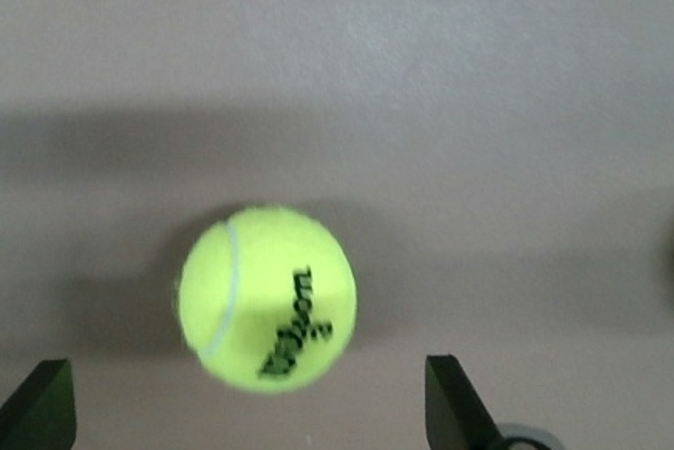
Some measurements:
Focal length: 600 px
Looking at the tennis ball @ 266,305, how wide is it in cm? Say it as you would aloud.
=> six centimetres
